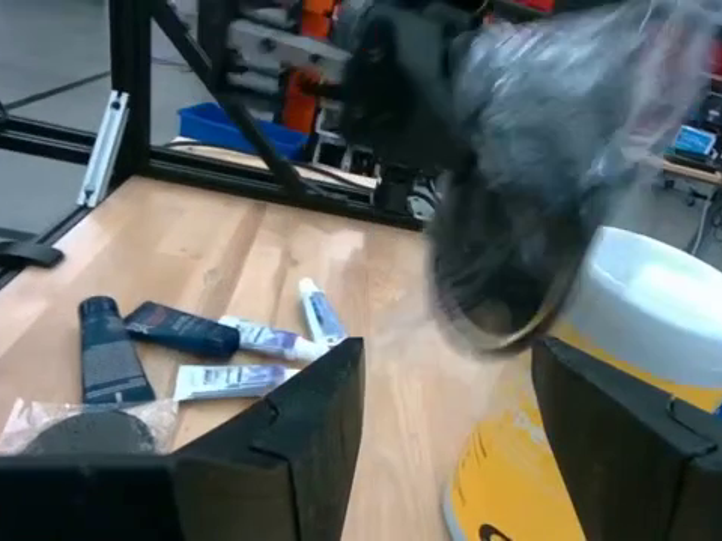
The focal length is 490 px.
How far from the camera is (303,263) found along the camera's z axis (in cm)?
58.4

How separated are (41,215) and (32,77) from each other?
66.63 inches

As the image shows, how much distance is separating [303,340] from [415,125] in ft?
0.92

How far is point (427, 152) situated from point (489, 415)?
17.3 cm

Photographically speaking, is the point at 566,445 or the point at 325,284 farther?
the point at 325,284

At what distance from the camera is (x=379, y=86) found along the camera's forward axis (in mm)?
205

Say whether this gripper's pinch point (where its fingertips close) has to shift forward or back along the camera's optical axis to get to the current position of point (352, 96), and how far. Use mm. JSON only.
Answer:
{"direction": "forward", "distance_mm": 99}

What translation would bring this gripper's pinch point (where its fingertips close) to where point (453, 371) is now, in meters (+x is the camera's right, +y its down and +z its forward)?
(0.071, 0.080, 0.362)

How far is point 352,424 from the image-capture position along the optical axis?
0.09 metres

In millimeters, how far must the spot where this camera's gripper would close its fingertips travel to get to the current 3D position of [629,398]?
43

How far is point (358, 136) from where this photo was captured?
0.705ft

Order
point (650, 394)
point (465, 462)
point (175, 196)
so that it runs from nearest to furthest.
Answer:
point (650, 394)
point (465, 462)
point (175, 196)

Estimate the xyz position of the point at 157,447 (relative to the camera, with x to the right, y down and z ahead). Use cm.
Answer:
(-13.6, 11.9, 33.6)

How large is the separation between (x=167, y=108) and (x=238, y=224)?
2898mm

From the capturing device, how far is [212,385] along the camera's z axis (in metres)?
0.38

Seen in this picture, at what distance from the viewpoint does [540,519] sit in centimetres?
26.0

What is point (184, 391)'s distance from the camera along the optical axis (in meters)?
0.38

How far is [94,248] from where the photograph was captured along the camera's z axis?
51.9cm

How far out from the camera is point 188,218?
61.8 centimetres

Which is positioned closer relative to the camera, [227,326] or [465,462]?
[465,462]

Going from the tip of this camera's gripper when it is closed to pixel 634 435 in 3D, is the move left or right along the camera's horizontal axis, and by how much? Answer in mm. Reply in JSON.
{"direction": "right", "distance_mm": 18}

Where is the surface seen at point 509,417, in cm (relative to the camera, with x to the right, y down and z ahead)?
(8.2, 8.1, 26.4)

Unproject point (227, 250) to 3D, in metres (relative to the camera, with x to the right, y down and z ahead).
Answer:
(-0.151, -0.023, 0.572)

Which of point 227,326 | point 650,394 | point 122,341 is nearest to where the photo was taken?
point 650,394

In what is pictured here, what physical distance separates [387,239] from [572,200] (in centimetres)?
53.4

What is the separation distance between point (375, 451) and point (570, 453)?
307 mm
